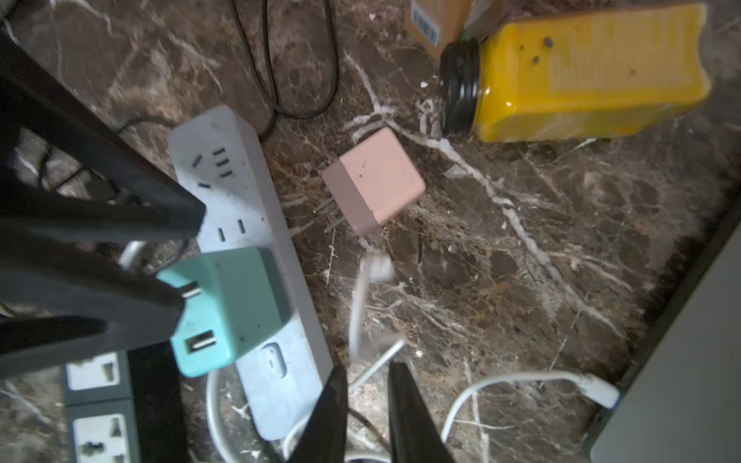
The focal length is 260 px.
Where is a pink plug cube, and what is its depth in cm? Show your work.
Location: (374, 182)
Endpoints: (338, 205), (409, 158)
Size in the image = √((409 − 338)² + (205 − 158)²) = 85 px
Actual size ≈ 4.5 cm
Depth = focal length × actual size ÷ size in the image = 260 × 4.5 ÷ 85 = 13.8 cm
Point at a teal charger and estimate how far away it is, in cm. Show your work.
Location: (235, 312)
Endpoints: (207, 253), (239, 356)
Size in the image = √((239 − 207)² + (356 − 253)²) = 108 px
Actual size ≈ 3.8 cm
Depth = focal length × actual size ÷ size in the image = 260 × 3.8 ÷ 108 = 9.1 cm
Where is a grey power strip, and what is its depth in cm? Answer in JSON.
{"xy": [220, 164], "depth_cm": 14.6}
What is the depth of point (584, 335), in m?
0.149
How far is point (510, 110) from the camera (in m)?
0.119
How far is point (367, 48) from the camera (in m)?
0.169
